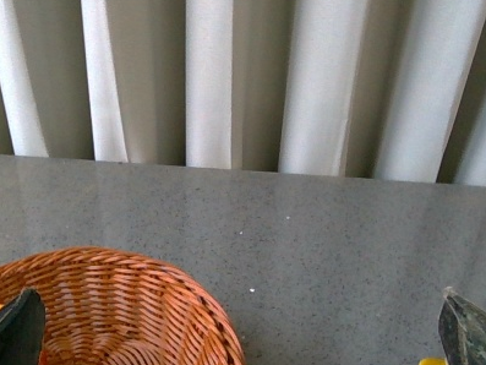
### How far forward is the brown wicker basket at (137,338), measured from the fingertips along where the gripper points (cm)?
20.9 cm.

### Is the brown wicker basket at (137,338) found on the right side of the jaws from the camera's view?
No.

